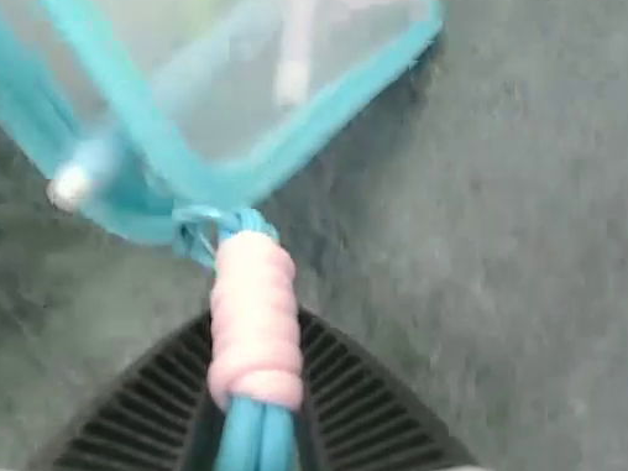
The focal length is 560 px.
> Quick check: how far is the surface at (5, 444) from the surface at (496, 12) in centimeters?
Approx. 29.2cm.
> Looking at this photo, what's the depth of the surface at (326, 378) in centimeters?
Approx. 10.5cm.
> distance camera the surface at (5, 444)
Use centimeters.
Approx. 19.4cm.
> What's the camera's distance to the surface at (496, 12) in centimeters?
Approx. 28.9cm.
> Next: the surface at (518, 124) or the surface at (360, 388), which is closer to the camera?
The surface at (360, 388).
